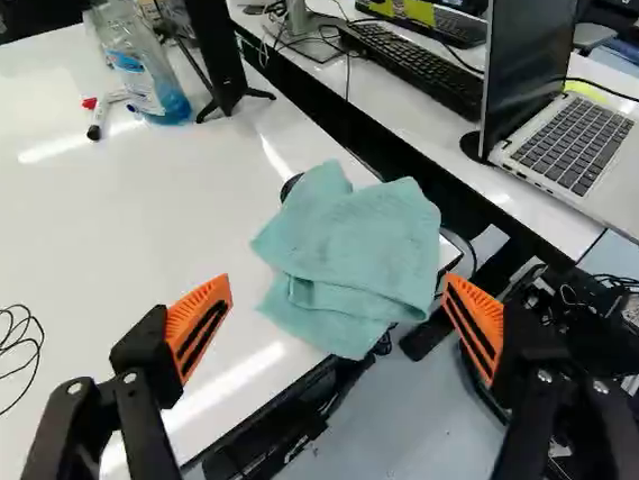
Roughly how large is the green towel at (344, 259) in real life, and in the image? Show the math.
Physical span ≈ 21.6 cm
Opposite edges: (253, 239), (435, 280)
Span in the image = √((435 - 253)² + (280 - 239)²) = 187 px
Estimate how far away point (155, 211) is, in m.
0.362
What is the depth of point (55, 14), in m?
0.953
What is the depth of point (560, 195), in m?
0.350
